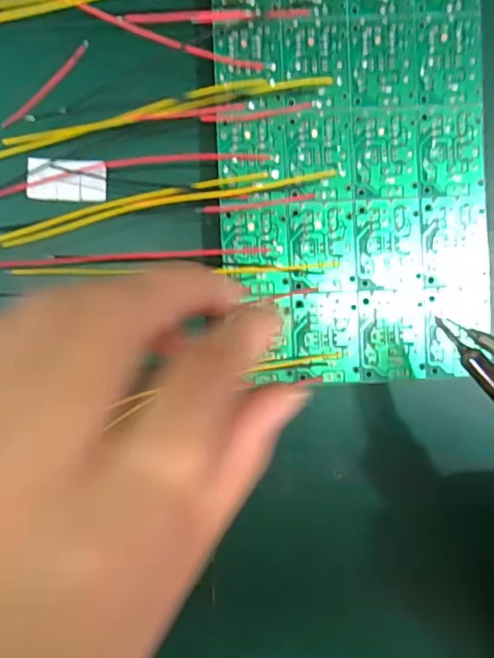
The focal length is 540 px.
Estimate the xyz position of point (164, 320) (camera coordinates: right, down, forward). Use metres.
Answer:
(-0.020, -0.002, 0.127)

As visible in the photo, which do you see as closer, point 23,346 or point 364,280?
point 23,346

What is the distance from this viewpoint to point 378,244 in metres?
0.205

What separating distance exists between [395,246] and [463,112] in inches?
2.27

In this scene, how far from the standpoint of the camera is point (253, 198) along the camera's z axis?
20.0 cm

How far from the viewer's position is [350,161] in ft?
0.663

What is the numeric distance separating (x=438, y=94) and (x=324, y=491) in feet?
0.535

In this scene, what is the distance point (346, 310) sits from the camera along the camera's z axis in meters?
0.206

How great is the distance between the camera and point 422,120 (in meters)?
0.203

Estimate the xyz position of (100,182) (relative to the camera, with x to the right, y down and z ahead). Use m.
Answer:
(-0.058, -0.058, 0.208)

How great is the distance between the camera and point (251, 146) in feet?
0.654

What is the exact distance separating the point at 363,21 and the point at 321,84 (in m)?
0.029

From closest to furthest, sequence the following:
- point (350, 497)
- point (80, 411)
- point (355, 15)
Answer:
1. point (80, 411)
2. point (355, 15)
3. point (350, 497)

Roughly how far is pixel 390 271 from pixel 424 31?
0.093 metres

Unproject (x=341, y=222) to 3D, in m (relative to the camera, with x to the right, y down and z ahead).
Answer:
(0.036, -0.041, 0.204)

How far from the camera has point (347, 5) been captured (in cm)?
19.8

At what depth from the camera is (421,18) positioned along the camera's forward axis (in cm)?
19.9

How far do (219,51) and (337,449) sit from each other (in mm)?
162

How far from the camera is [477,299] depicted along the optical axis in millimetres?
208

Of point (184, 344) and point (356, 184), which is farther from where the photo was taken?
point (356, 184)

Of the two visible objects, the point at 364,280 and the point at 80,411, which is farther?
the point at 364,280

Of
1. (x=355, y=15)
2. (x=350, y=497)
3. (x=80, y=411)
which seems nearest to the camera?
(x=80, y=411)

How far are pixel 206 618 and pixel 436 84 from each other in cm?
22.8
